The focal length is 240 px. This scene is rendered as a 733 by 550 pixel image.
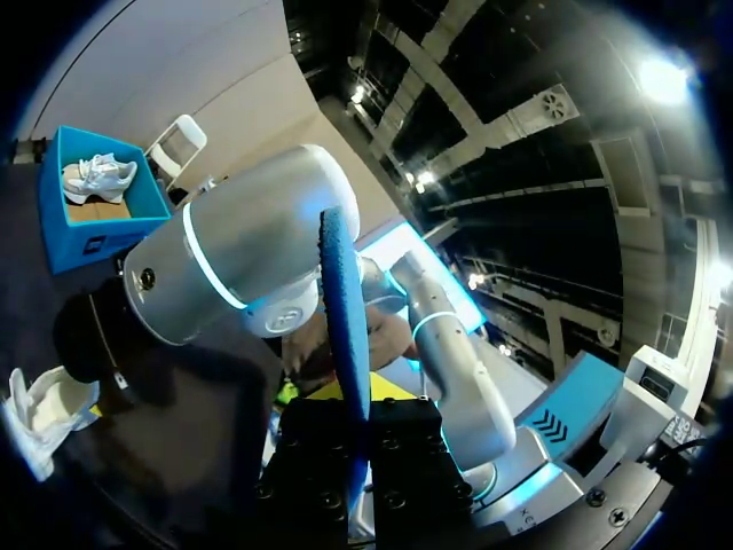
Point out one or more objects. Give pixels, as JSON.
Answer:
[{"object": "insole", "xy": [345, 311]}]

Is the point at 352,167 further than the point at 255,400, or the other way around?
the point at 352,167

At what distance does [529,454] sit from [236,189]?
0.639 m

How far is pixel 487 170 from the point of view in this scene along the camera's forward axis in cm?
407.5

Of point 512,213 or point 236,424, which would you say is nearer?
point 236,424

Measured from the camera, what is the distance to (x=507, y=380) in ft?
7.149

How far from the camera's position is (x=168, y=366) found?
0.400 m

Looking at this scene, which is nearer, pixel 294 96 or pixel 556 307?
pixel 294 96

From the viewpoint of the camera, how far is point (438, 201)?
608.3 cm

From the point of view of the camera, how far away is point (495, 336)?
6.916 metres

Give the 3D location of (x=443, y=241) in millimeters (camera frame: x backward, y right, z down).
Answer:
(-6975, 2382, -1185)

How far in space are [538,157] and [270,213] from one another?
4500 millimetres

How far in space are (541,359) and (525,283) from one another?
8.752 ft

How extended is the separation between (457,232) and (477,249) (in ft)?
2.383

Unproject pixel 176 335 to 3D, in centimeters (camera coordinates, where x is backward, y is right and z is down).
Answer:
(-13.7, -13.9, 4.1)

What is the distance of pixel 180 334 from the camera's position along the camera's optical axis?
13.9cm

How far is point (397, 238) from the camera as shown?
194.2cm

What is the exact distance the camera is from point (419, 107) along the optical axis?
13.571ft
